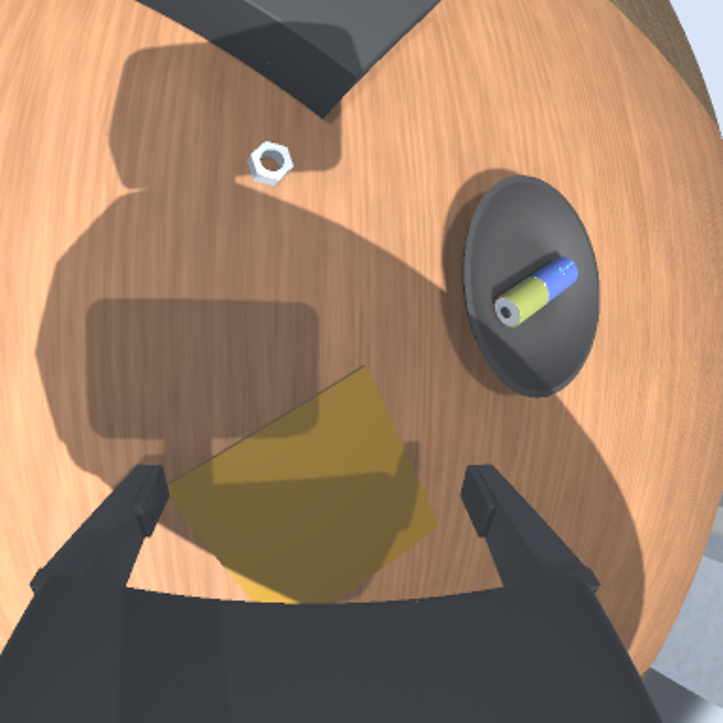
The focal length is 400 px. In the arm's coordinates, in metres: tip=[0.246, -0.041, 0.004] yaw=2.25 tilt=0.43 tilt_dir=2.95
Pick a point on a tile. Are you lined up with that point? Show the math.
Tile: at (309, 498)
Going straight down, the gripper lands at: (288, 456)
Gap right in the image: about 0.007 m
Gap up in the image: about -0.017 m
Image right, in the arm's axes = (cos(yaw), sin(yaw)) = (cos(2.25), sin(2.25)) = (-0.628, 0.778)
Image up, in the arm's axes = (-sin(yaw), cos(yaw)) = (-0.778, -0.628)
Move = gap right * image right + gap up * image up = 0.007 * (-0.628, 0.778) + (-0.017) * (-0.778, -0.628) = (0.009, 0.016) m
Target = tip + move = (0.246, -0.041) + (0.009, 0.016) = (0.255, -0.025) m
Distance to move = sqrt(0.009^2 + 0.016^2) = 0.018 m
Lined up (within 0.02 m)? 0.018 < 0.02, so yes
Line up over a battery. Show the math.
Battery: at (535, 292)
Going straight down, the gripper lands at: (288, 456)
Gap right in the image: about 0.101 m
Gap up in the image: about 0.060 m
Image right, in the arm's axes = (cos(yaw), sin(yaw)) = (cos(2.25), sin(2.25)) = (-0.628, 0.778)
Image up, in the arm's axes = (-sin(yaw), cos(yaw)) = (-0.778, -0.628)
Move = gap right * image right + gap up * image up = 0.101 * (-0.628, 0.778) + 0.060 * (-0.778, -0.628) = (-0.110, 0.041) m
Target = tip + move = (0.246, -0.041) + (-0.110, 0.041) = (0.136, 0.000) m
Distance to move = sqrt((-0.110)^2 + 0.041^2) = 0.117 m
Lined up before the move (within 0.02 m)? 0.117 >= 0.02, so no
